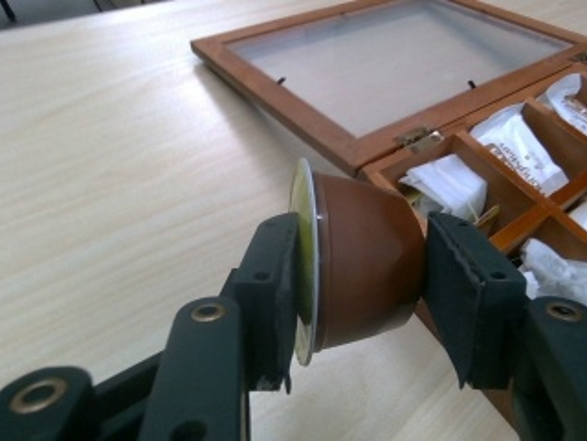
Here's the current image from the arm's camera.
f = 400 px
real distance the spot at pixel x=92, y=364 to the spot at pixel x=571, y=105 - 31 centimetres
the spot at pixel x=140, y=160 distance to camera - 25 centimetres
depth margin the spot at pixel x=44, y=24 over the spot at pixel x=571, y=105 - 8 centimetres
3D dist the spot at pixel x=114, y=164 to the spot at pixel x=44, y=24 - 17 centimetres
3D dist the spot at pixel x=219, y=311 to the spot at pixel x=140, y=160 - 20 centimetres
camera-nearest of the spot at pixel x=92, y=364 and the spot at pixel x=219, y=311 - the spot at pixel x=219, y=311
